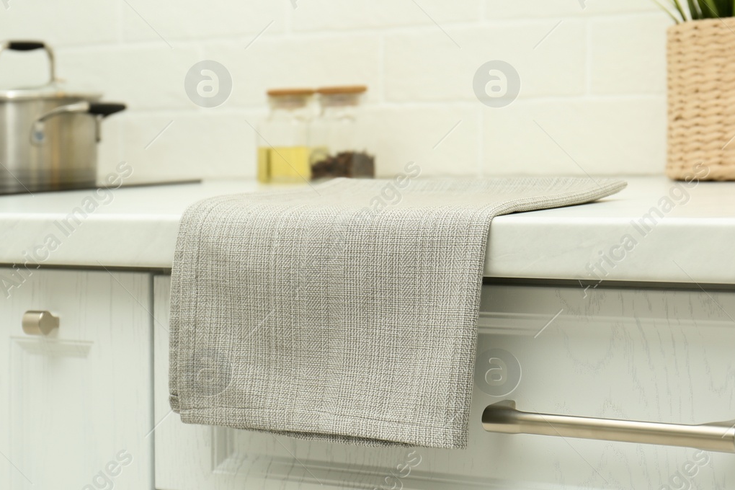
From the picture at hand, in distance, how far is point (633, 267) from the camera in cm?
56

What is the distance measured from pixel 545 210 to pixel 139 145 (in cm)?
94

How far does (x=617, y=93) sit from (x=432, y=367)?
29.1 inches

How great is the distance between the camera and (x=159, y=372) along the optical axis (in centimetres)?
70

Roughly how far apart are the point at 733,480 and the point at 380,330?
232mm

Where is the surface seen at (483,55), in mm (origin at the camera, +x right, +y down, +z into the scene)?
(156, -255, 1251)

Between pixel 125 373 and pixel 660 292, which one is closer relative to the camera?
pixel 660 292

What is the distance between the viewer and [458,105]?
50.0 inches

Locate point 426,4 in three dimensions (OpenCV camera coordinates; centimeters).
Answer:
(8, -33, 127)

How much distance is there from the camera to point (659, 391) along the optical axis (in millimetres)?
586

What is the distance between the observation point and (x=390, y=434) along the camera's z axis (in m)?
0.57

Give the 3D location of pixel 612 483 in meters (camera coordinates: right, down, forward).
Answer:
(0.16, 0.15, 0.60)

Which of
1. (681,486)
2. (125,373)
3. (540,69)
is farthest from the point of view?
(540,69)

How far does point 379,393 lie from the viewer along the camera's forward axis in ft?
1.91

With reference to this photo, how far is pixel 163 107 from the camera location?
1.42m

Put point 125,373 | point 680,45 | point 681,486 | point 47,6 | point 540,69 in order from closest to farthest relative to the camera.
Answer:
1. point 681,486
2. point 125,373
3. point 680,45
4. point 540,69
5. point 47,6

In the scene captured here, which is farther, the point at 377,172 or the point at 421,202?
the point at 377,172

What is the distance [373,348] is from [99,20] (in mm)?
1043

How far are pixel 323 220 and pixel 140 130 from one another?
0.91m

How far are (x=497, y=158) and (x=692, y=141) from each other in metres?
0.29

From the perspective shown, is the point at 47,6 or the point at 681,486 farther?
the point at 47,6

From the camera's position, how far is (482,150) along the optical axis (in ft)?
4.14

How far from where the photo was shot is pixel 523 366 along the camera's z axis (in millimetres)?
618
